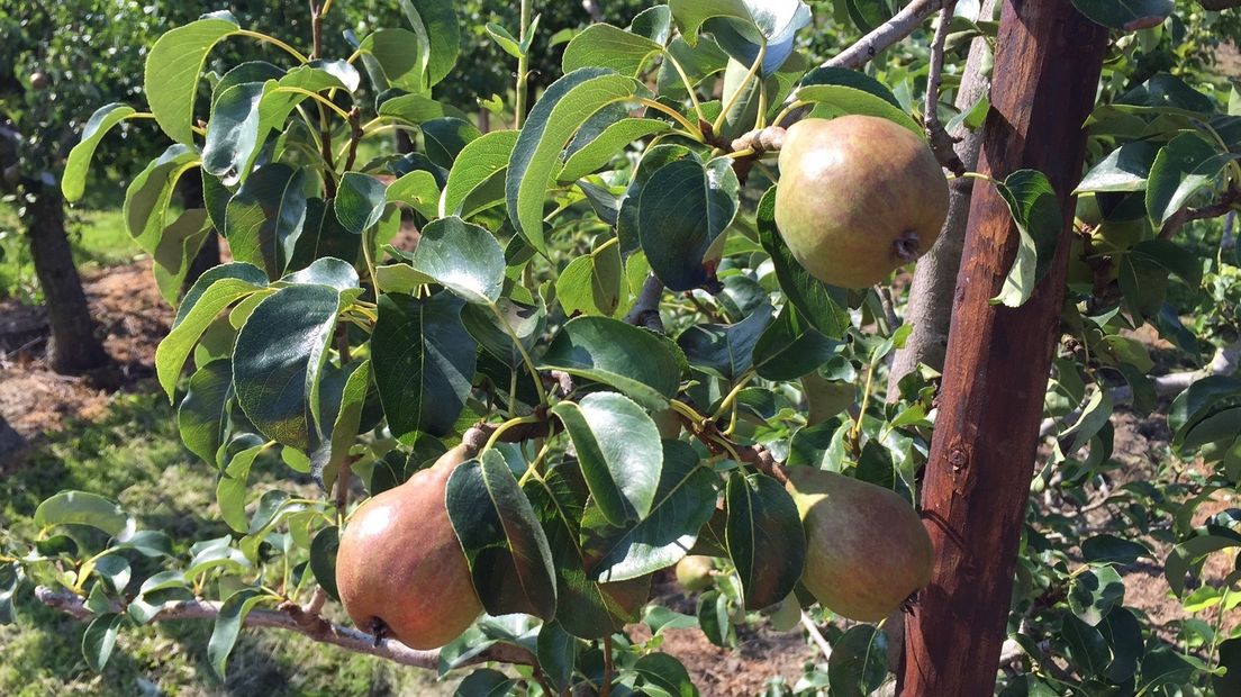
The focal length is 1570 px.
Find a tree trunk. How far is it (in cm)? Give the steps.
Pixel: (61, 286)
Opposite edges: (36, 183), (81, 370)
Span in pixels = √((81 − 36)² + (370 − 183)²) = 192 px
Real span ≈ 31.2 cm
Distance from the camera = focal length × real span / span in pixels = 1570 × 31.2 / 192 = 255.1 cm
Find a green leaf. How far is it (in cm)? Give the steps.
Pixel: (553, 141)
Opposite edges: (512, 218), (597, 69)
Span in pixels = √((597 − 512)² + (218 − 69)²) = 172 px
Real span ≈ 7.1 cm
Distance from the camera = focal length × real span / span in pixels = 1570 × 7.1 / 172 = 64.8 cm
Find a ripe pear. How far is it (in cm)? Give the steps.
Pixel: (408, 562)
Opposite edges: (408, 644), (416, 472)
Span in pixels = √((416 − 408)² + (644 − 472)²) = 172 px
Real span ≈ 6.9 cm
Distance from the camera = focal length × real span / span in pixels = 1570 × 6.9 / 172 = 63.0 cm
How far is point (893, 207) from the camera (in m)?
0.606
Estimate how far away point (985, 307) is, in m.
0.720
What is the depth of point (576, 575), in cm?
66.2
